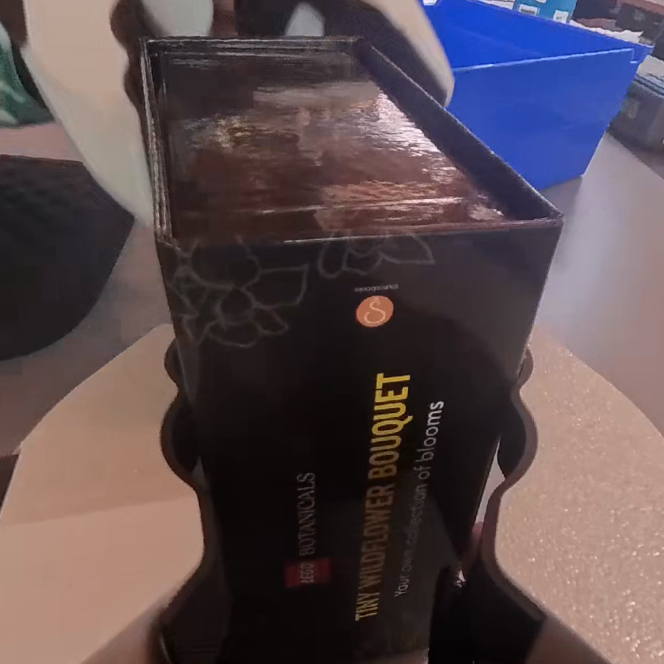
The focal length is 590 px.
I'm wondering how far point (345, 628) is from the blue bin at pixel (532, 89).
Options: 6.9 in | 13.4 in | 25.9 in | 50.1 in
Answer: 13.4 in
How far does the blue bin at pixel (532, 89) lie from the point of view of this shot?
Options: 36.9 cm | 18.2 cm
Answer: 36.9 cm
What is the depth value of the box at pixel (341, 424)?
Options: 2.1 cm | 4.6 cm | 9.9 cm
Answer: 9.9 cm
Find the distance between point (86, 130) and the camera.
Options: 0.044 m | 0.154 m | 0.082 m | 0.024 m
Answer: 0.154 m
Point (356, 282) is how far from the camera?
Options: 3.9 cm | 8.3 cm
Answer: 8.3 cm
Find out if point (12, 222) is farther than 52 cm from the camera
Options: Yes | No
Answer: No
